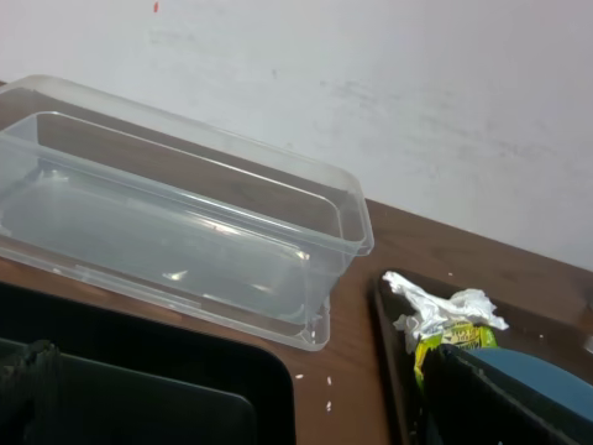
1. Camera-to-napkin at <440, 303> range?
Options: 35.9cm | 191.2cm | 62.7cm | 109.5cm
35.9cm
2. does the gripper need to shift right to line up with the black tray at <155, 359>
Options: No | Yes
No
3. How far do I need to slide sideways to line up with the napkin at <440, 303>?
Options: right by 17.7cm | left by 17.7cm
right by 17.7cm
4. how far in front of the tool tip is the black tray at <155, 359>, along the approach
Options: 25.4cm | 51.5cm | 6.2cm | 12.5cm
12.5cm
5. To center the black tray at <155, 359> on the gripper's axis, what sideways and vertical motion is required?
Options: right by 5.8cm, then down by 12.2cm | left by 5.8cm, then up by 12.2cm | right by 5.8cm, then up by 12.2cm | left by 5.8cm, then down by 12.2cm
left by 5.8cm, then down by 12.2cm
